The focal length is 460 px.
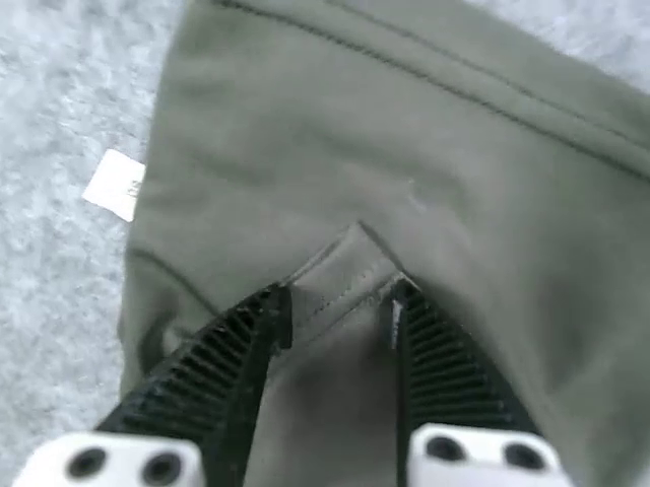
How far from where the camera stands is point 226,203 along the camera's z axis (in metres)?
0.146

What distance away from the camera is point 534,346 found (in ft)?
0.458

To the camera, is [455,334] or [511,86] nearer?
[455,334]

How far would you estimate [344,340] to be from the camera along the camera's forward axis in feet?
0.465

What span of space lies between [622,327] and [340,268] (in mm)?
90

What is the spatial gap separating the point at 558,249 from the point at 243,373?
0.335ft

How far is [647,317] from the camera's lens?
14.1 cm

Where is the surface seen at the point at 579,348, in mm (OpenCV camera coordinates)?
(81, 35, 144)

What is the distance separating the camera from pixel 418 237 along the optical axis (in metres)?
0.144

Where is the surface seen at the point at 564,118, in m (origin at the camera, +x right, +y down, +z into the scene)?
(0.070, -0.034, 0.133)

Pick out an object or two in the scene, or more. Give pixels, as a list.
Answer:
- white label (114, 185)

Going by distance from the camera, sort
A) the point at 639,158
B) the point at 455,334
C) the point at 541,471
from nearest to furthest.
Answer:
the point at 541,471, the point at 455,334, the point at 639,158

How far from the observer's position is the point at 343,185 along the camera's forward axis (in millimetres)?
143

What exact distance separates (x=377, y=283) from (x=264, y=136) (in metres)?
0.056

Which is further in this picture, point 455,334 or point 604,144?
point 604,144

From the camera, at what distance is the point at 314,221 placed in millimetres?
145

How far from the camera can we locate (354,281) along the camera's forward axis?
0.450 feet

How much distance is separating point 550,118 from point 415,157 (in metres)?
0.039
